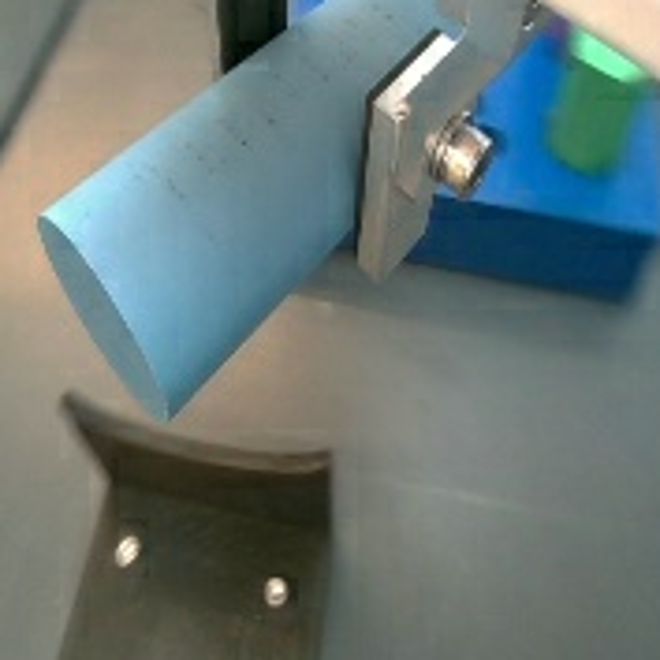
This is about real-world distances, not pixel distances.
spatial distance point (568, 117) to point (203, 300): 277 millimeters
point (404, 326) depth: 350 millimeters
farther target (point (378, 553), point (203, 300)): point (378, 553)
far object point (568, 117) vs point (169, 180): point (568, 117)
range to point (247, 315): 114 millimeters
